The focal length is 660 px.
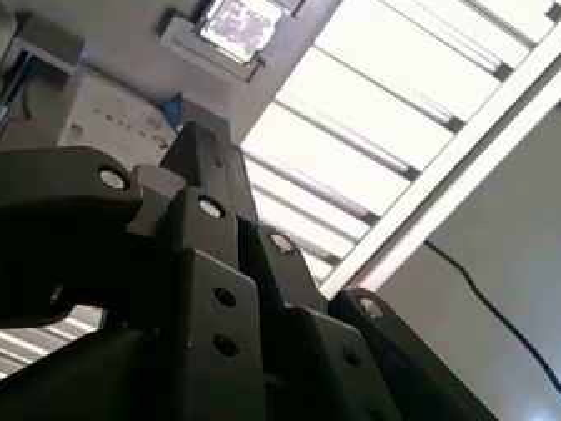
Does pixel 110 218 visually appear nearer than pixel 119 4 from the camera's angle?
Yes

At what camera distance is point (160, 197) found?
12.3 centimetres

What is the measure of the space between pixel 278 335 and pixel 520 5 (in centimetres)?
32.7

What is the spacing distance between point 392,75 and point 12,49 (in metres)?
0.210

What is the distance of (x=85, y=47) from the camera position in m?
0.344

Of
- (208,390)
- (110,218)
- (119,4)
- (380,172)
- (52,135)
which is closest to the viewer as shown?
(208,390)

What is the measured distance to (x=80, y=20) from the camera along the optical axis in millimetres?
336

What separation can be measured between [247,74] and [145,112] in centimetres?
5.9

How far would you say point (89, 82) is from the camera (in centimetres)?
33.3

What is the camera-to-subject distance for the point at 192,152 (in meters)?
0.145

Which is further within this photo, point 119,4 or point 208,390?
point 119,4

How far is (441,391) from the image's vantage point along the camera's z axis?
4.08 inches

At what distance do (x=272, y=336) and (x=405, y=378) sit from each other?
2.2 cm

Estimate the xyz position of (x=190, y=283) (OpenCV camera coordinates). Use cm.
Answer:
(-1.2, 1.0, 9.0)

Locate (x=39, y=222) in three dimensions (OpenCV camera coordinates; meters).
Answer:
(-0.035, 0.002, 0.091)

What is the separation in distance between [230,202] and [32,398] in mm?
67

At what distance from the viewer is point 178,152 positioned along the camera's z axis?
0.493 feet

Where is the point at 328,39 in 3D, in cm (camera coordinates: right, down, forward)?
(2.6, -9.5, 36.8)

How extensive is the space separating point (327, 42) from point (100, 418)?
0.323 meters

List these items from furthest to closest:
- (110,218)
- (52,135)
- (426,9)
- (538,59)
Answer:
1. (538,59)
2. (426,9)
3. (52,135)
4. (110,218)

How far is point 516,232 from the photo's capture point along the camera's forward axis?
1125mm

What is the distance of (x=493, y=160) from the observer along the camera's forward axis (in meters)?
0.426

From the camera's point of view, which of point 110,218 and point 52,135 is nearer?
point 110,218
